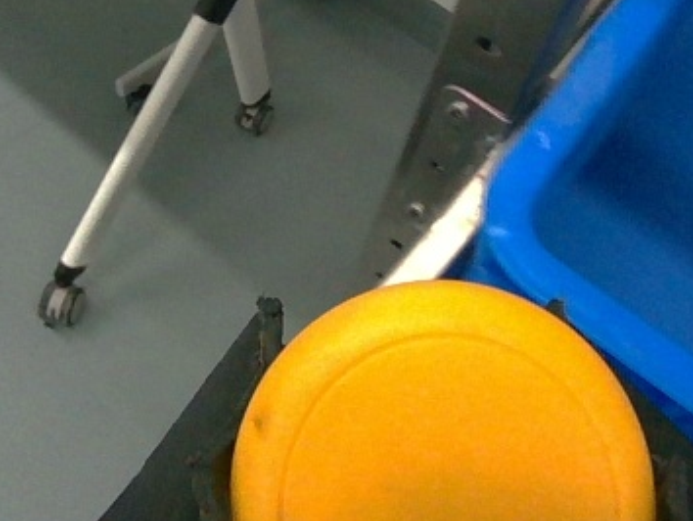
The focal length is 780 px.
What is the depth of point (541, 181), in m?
0.25
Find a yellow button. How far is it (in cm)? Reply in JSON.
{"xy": [443, 445], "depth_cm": 6.8}
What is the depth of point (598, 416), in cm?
6.9
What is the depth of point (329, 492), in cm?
6.6
